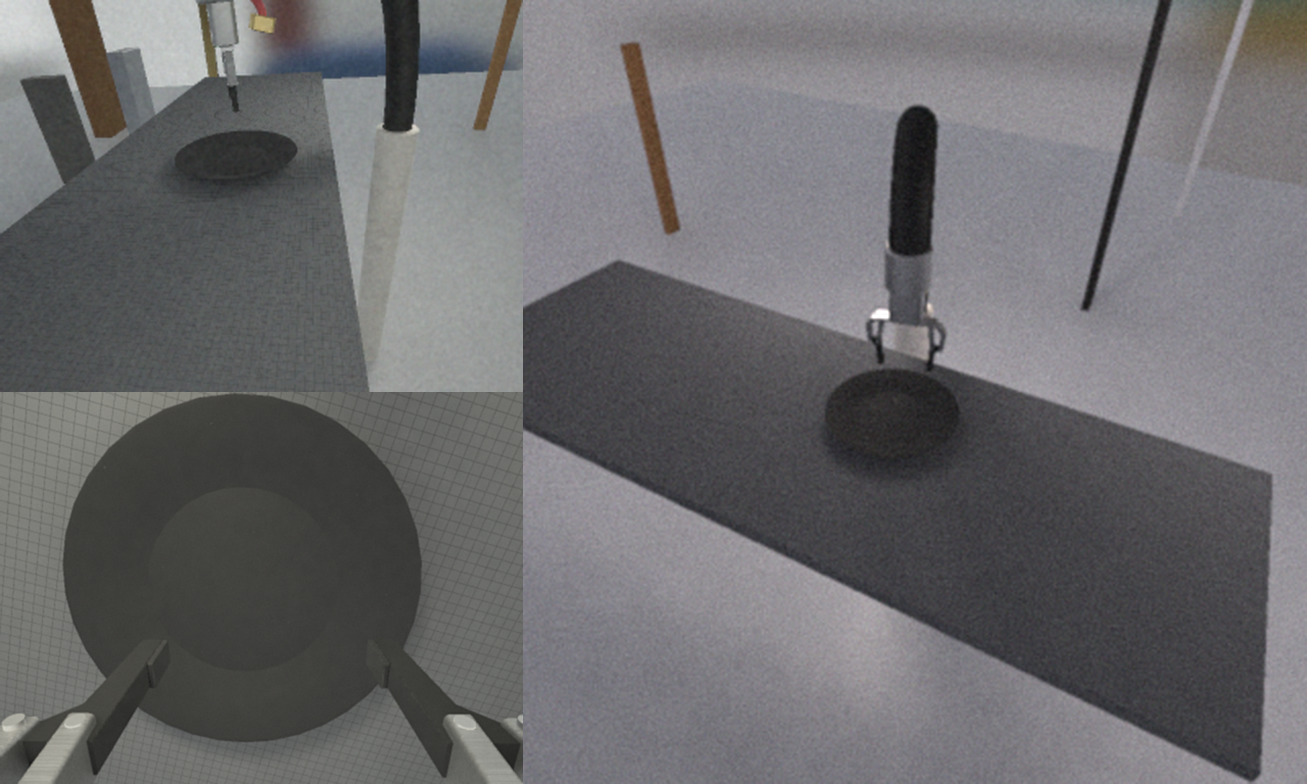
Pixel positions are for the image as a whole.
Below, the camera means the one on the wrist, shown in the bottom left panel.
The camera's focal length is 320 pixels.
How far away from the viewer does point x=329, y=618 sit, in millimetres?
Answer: roughly 248 millimetres
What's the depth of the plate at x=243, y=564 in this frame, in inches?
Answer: roughly 9.4 inches
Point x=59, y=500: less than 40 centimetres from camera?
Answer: yes
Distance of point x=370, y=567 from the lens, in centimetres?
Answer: roughly 22.9 centimetres
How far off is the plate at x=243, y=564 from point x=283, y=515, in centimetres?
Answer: roughly 4.6 centimetres
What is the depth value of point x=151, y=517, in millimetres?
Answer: roughly 227 millimetres
